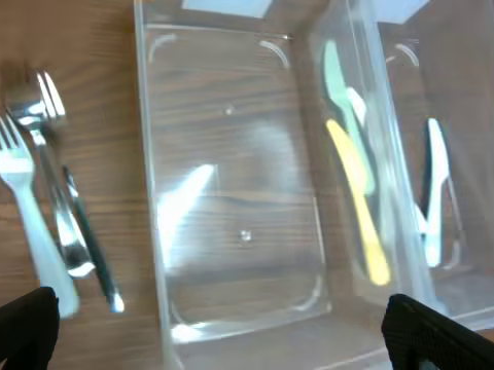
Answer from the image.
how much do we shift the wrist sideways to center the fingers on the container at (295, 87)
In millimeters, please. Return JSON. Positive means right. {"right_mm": 78}
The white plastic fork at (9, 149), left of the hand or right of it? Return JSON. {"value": "left"}
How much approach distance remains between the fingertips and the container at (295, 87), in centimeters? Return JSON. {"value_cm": 29.5}
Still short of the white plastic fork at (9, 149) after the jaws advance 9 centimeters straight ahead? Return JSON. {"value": true}
